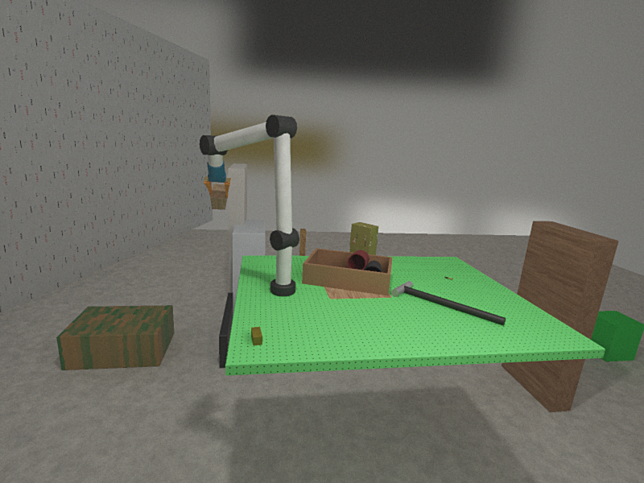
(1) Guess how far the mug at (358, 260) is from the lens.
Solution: 1.38 m
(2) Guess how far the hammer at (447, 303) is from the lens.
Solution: 1.15 m
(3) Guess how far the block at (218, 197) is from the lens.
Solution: 1.34 m
